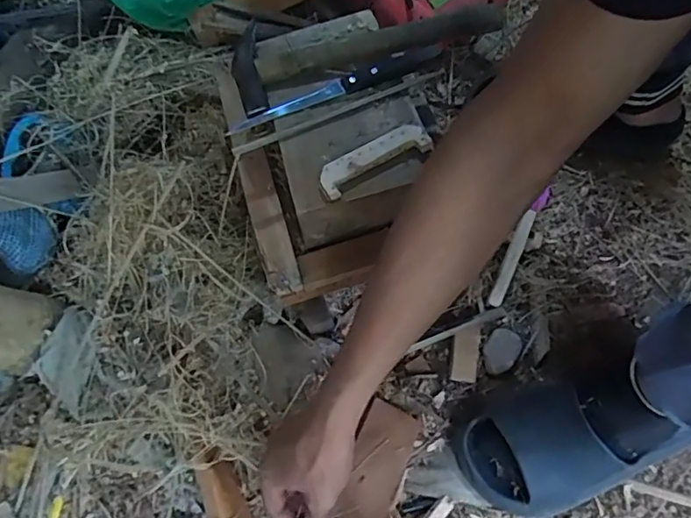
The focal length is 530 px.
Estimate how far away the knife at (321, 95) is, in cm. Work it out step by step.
Opposite edges: (228, 129), (441, 52)
Real span parallel to the image plane ≈ 19.6 cm
Apparent span = √((441 − 228)² + (129 − 52)²) = 226 px
Depth = focal length × real span ÷ apparent span = 530 × 19.6 ÷ 226 = 46.0 cm
